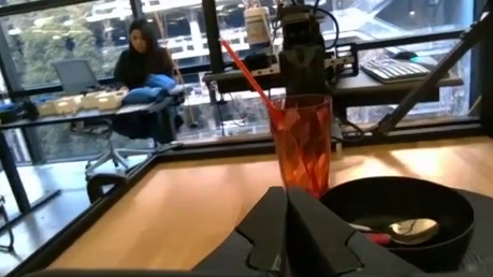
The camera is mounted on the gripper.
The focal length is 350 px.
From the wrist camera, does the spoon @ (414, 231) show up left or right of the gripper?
right
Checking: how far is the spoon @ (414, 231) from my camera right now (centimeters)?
39.5 centimeters
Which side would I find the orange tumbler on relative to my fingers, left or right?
right
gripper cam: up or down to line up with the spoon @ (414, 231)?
down
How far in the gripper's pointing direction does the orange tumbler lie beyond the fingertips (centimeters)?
34.0 centimeters
